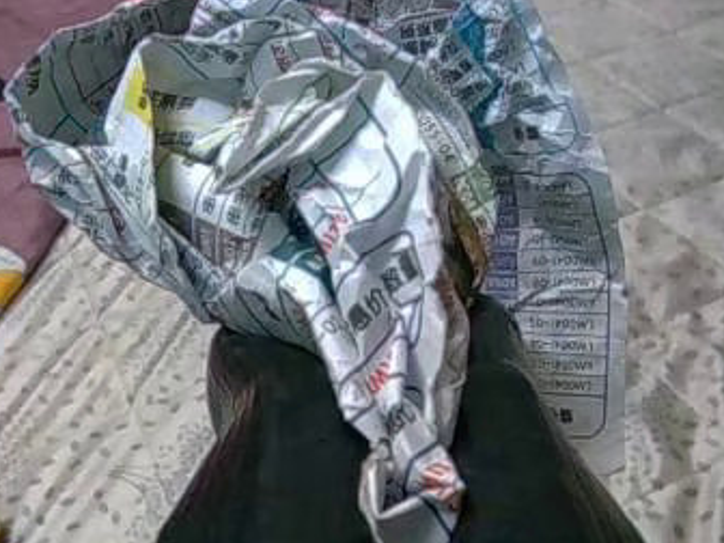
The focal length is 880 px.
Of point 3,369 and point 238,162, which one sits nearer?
point 238,162

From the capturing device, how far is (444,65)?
0.111m

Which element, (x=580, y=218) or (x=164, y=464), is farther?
(x=164, y=464)

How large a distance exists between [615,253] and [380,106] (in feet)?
0.160

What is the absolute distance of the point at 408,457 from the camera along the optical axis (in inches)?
2.47

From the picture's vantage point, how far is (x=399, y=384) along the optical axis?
66 millimetres

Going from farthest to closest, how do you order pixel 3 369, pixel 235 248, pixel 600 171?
pixel 3 369
pixel 600 171
pixel 235 248

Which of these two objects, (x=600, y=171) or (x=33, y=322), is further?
(x=33, y=322)

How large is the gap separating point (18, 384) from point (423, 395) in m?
0.561

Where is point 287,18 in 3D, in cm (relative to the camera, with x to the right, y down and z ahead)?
(-0.8, -2.8, 9.5)

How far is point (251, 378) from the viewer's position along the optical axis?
7.4 cm

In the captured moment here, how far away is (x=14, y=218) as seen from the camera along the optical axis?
0.680 m

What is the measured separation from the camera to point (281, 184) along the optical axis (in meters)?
0.080

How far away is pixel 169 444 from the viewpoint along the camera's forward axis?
20.24 inches

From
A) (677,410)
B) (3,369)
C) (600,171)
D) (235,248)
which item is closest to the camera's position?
(235,248)

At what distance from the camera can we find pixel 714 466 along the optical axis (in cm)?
46.9

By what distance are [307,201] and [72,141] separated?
0.029 m

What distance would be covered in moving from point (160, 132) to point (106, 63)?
0.59 inches

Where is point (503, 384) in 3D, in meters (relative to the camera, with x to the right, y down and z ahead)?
(0.012, 0.009, 0.073)

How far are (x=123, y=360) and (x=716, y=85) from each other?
1.712ft

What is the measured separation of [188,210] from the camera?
0.262ft

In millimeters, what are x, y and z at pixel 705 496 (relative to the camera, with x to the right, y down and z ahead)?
(174, 115, 456)

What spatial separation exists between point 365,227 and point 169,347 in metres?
0.522
